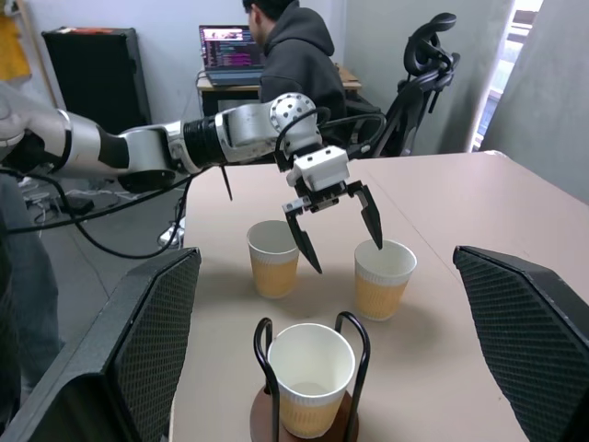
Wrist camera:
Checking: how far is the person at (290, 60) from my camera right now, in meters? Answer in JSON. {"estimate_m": 1.134}
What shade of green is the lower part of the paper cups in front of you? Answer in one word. Tan
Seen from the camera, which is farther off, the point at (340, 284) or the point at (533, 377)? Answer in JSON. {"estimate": "point at (340, 284)"}
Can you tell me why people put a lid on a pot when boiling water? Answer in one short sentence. A lid keeps heat in, so the water boils faster.
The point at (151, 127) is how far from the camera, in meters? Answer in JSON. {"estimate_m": 0.449}
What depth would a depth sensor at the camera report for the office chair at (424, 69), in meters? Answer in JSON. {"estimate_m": 0.973}
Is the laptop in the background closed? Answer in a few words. No, it's open.
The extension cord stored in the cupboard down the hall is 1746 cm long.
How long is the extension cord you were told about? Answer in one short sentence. The extension cord is 1746 cm long.
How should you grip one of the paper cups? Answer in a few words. Gently, so it isn't crushed.
